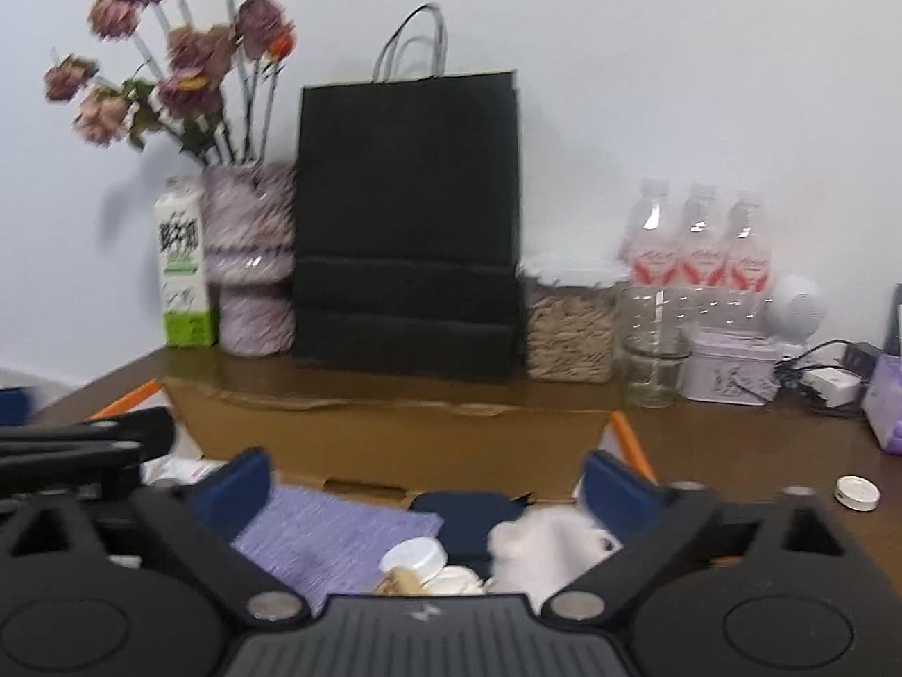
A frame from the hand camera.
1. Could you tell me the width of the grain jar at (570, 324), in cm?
9.4 centimeters.
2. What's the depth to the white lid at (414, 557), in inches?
8.4 inches.
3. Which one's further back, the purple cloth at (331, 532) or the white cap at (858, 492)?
The white cap.
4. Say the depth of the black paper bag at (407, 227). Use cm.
53.7 centimeters.
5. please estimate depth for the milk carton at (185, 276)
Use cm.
63.3 centimeters.
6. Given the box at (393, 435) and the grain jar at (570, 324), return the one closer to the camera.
The box.
